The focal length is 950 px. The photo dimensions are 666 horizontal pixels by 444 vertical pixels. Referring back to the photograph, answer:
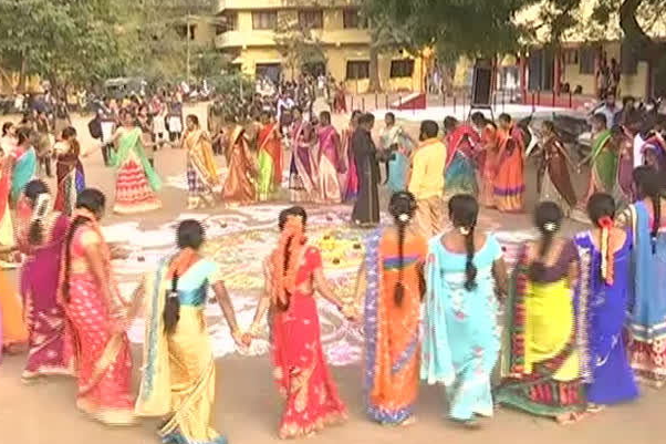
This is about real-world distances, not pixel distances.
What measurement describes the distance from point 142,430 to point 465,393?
191 cm

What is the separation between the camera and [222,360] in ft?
22.7

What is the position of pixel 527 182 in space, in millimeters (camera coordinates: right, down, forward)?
(3125, -641, 15346)

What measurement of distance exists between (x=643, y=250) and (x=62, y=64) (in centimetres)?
3126

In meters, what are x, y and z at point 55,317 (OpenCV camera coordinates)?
(-1.87, 0.64, 6.39)

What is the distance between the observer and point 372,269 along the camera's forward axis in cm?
540

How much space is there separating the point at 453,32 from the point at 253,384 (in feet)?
25.0

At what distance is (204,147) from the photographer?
13.4 metres

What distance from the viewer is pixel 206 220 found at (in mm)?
12404

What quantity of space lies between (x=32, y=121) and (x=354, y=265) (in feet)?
31.7

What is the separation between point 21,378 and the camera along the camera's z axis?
6552 millimetres

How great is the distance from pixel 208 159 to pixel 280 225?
320 inches

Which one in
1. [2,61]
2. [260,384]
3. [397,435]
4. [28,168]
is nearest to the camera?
[397,435]

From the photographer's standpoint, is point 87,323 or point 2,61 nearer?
point 87,323

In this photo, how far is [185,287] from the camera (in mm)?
5060

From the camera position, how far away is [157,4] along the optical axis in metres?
51.0

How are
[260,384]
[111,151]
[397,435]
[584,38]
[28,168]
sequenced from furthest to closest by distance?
[584,38]
[111,151]
[28,168]
[260,384]
[397,435]

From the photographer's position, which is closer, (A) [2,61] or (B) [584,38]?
(B) [584,38]

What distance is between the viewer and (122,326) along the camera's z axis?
5538 mm

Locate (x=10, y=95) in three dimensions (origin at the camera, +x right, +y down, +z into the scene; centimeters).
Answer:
(-1394, -545, 4096)

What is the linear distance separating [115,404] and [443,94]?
36.3 m

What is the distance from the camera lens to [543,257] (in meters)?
5.35

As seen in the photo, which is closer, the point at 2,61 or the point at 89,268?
the point at 89,268
